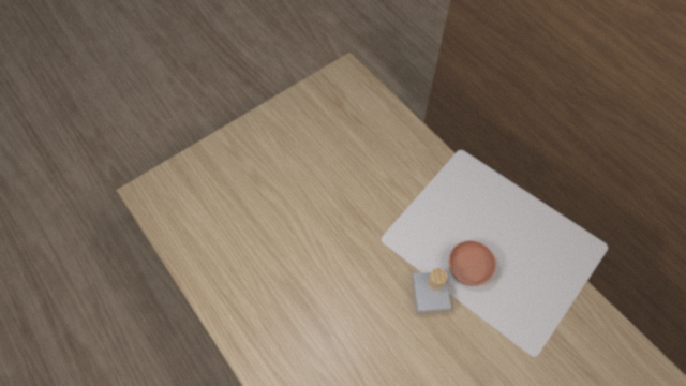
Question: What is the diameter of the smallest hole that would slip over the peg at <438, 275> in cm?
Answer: 3.0

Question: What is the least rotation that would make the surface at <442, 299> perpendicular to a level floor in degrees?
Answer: 90

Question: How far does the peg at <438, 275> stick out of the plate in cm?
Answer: 3.6

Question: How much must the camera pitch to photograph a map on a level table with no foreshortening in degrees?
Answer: 28

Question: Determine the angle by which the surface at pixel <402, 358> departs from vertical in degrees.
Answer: 90

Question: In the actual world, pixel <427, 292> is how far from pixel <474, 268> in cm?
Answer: 11.3

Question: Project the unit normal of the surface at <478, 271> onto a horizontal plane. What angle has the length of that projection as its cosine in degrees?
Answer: 89

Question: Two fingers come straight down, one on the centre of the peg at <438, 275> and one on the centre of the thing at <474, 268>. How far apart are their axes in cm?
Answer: 8.0

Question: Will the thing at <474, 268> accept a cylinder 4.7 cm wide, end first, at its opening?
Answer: yep

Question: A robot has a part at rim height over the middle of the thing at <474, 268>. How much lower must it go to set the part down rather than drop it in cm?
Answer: 2.6

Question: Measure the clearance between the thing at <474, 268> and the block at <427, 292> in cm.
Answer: 1.1

